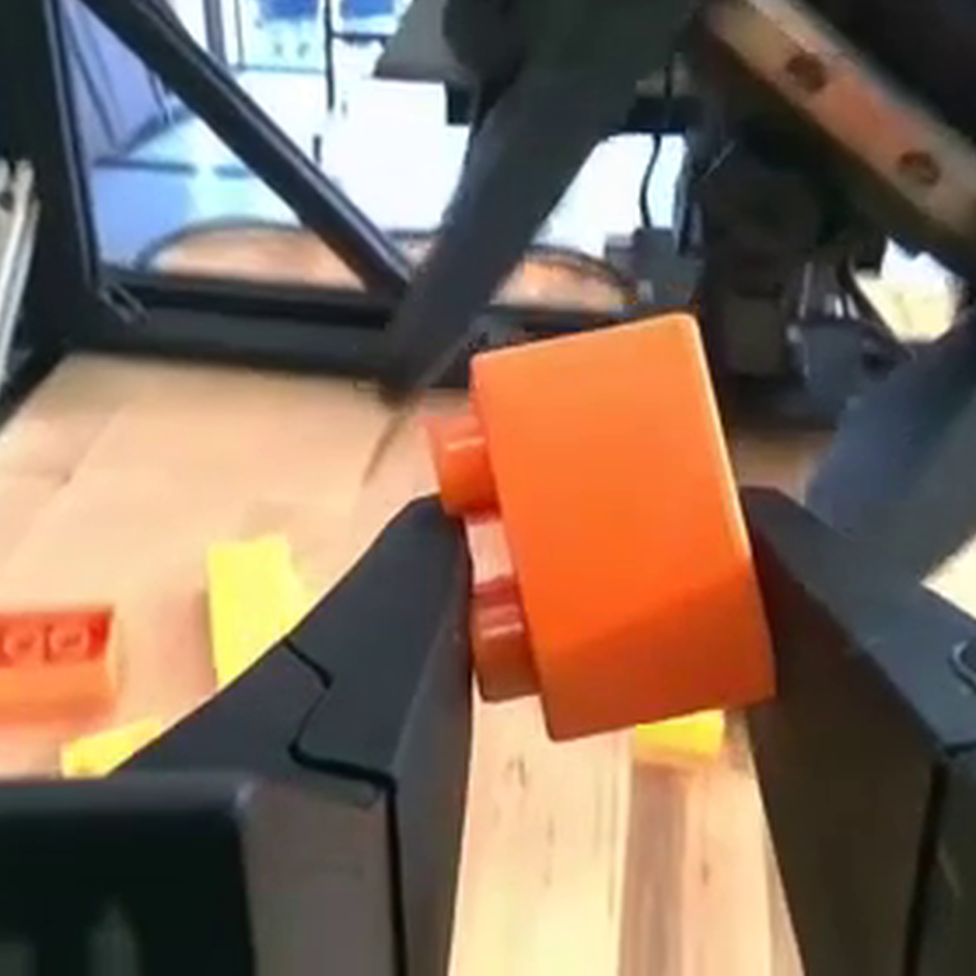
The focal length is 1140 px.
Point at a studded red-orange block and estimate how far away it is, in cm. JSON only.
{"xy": [582, 456], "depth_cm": 9.7}
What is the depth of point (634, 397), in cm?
9.9
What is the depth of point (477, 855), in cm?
35.6
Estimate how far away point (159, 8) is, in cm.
51.9
